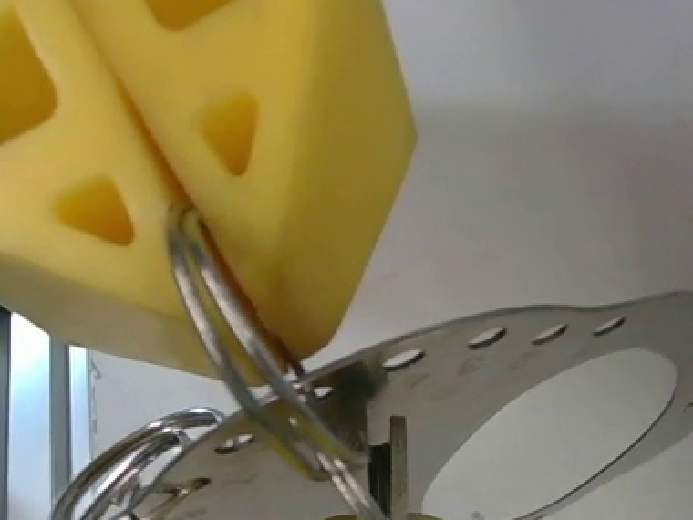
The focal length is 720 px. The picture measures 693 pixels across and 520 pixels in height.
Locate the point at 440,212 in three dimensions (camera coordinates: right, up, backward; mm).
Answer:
(44, 22, -338)

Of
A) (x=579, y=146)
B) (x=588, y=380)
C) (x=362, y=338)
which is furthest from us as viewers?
(x=579, y=146)

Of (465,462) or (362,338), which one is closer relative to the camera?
(465,462)

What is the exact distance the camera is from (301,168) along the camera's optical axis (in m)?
0.059

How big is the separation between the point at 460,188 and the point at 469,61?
0.083 metres

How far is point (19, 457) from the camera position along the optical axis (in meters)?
0.314

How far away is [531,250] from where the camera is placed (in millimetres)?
317

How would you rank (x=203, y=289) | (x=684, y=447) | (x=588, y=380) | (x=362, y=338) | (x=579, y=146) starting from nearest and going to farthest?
(x=203, y=289) < (x=684, y=447) < (x=588, y=380) < (x=362, y=338) < (x=579, y=146)

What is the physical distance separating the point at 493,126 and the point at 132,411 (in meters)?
0.218

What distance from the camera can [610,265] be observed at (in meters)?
0.306

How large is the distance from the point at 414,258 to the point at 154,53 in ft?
0.894

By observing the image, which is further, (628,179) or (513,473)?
(628,179)

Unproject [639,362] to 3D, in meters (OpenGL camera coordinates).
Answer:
(0.118, -0.041, -0.282)

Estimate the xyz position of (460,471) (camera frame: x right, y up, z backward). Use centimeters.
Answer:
(4.4, -8.2, -27.3)

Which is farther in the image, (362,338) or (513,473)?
(362,338)

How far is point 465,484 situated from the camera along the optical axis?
0.270 m

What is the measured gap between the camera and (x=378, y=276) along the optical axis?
0.326 m

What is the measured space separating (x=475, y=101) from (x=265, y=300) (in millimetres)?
328

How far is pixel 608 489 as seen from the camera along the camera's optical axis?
25.9cm

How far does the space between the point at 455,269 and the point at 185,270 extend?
273 mm

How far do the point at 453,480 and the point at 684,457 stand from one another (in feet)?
0.287

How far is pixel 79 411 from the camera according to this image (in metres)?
0.320

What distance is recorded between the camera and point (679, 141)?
1.089 ft
